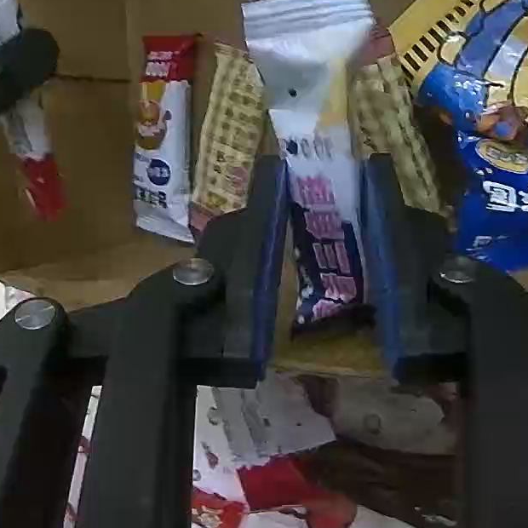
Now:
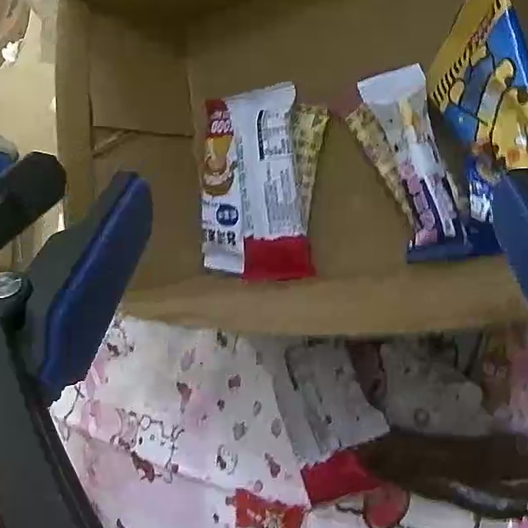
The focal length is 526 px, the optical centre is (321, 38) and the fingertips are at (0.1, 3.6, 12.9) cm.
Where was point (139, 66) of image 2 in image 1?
out of view
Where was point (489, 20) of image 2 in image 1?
out of view
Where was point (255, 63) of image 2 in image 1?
out of view
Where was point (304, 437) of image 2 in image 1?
[241, 437]
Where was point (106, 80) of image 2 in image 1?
[30, 15]
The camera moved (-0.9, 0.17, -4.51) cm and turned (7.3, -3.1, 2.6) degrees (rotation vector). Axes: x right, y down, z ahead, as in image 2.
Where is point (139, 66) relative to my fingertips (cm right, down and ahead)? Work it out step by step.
Match in image 1: out of view, so can't triangulate
Depth ≈ 31.7 cm
Right of the camera ≈ -11.5 cm
Down from the camera ≈ 1.7 cm
From the fingertips = (right, down, depth) - fingertips = (-11.5, 1.7, 31.7) - (0.1, 3.6, 12.9) = (-11.6, -1.9, 18.8) cm
Between the fingers? no
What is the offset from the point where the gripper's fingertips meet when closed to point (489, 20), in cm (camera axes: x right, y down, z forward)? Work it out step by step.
Match in image 1: out of view, so can't triangulate
Depth ≈ 20.2 cm
Right of the camera ≈ 6.7 cm
Down from the camera ≈ -0.7 cm
From the fingertips = (right, down, depth) - fingertips = (6.7, -0.7, 20.2) - (0.1, 3.6, 12.9) = (6.6, -4.3, 7.3) cm
Between the fingers? no
